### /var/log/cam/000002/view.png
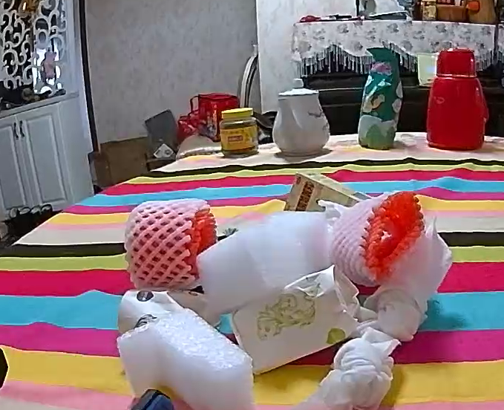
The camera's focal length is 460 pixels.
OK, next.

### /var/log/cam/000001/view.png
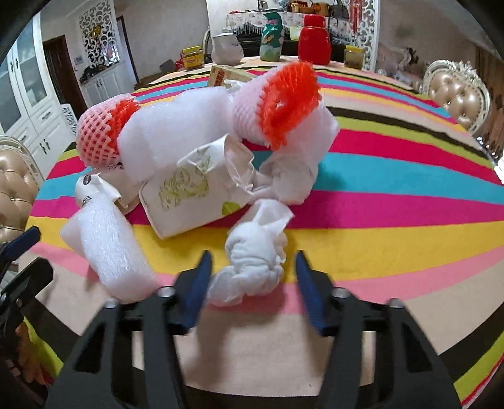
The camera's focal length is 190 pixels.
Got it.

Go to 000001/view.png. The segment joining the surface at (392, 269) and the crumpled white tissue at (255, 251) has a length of 11.5 centimeters.
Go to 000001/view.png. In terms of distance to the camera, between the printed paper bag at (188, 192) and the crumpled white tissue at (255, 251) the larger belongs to the printed paper bag.
